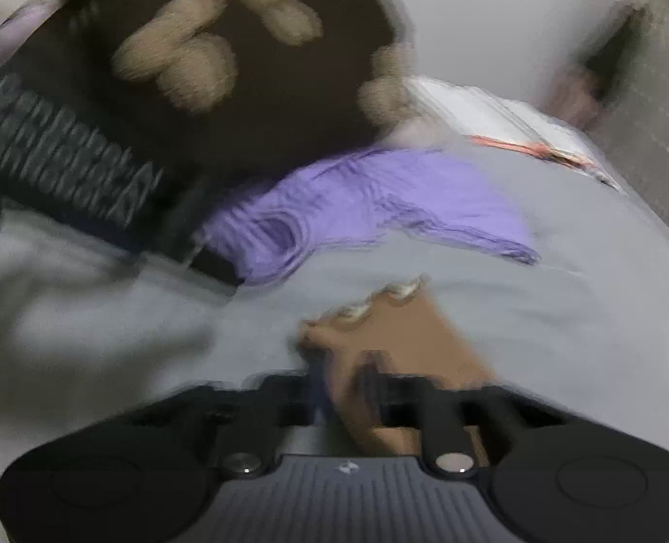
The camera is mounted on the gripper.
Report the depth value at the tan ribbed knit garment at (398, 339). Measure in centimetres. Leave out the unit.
17.2
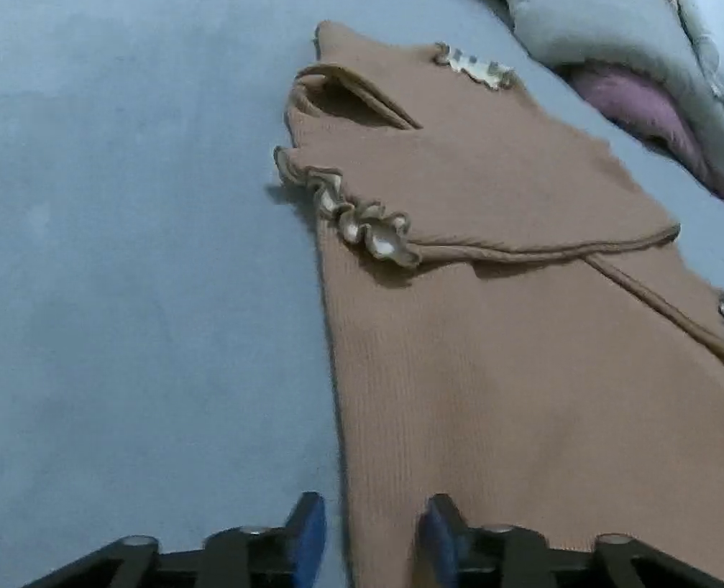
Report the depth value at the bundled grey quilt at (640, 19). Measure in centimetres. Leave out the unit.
64.1
